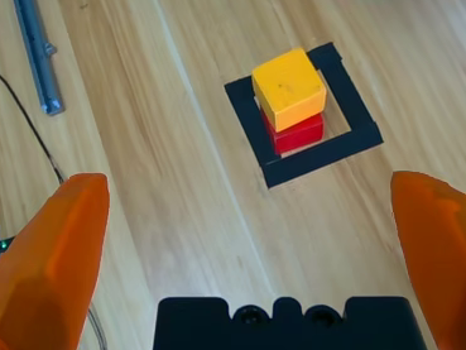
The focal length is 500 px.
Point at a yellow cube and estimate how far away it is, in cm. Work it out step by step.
Location: (288, 87)
Endpoints: (274, 58), (304, 119)
Size in the image = √((304 - 274)² + (119 - 58)²) = 68 px
Real size ≈ 4.9 cm
Depth = focal length · real size / size in the image = 500 · 4.9 / 68 = 36.0 cm
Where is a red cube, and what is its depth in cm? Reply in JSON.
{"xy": [304, 133], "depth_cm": 38.8}
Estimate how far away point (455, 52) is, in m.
0.421
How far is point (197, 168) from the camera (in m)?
0.419
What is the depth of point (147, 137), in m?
0.434
